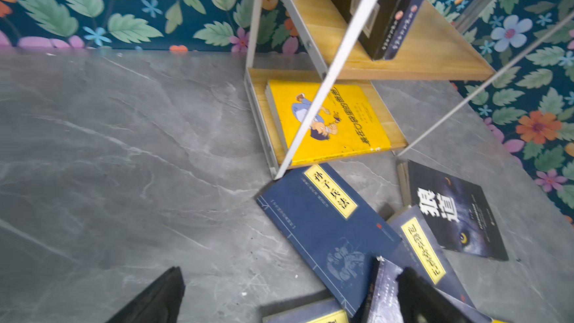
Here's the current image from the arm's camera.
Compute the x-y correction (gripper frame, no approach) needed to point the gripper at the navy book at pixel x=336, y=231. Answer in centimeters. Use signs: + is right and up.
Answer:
(+6.1, -15.0)
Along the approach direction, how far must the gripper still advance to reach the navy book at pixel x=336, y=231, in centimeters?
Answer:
17.5
